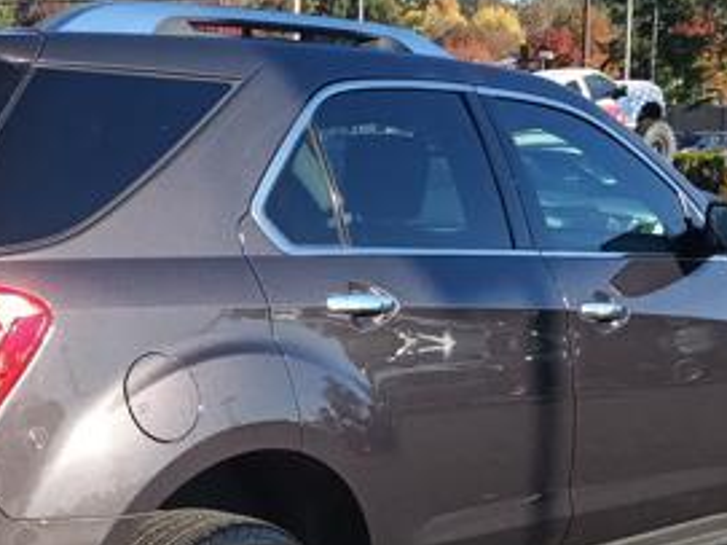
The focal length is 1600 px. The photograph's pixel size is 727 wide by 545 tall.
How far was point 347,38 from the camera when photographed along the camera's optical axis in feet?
14.5

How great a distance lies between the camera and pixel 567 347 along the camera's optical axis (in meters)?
4.43

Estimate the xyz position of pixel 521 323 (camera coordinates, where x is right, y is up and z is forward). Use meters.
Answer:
(0.41, -0.14, 4.28)

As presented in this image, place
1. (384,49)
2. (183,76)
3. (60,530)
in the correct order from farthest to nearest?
1. (384,49)
2. (183,76)
3. (60,530)

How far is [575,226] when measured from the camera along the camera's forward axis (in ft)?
15.5

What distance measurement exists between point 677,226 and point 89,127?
2313mm

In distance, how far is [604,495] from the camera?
15.1 ft

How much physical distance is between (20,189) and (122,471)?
2.02 feet

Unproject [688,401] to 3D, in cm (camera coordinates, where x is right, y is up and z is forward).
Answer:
(96, -39, 489)

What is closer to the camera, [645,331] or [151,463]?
[151,463]

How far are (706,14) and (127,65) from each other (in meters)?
80.6

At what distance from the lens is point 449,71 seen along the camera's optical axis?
4522 mm

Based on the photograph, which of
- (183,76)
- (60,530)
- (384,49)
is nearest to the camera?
(60,530)

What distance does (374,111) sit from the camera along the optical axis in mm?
4186

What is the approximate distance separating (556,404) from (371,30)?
3.75 ft

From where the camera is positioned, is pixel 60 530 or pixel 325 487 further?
pixel 325 487

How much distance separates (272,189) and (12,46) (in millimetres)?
702

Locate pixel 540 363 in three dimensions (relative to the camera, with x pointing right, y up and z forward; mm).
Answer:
(468, -245, 4323)

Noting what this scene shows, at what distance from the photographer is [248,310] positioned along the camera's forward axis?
352cm

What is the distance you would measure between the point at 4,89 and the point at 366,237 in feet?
3.40

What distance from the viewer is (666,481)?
484cm

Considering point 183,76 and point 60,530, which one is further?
point 183,76

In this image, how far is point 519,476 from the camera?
167 inches
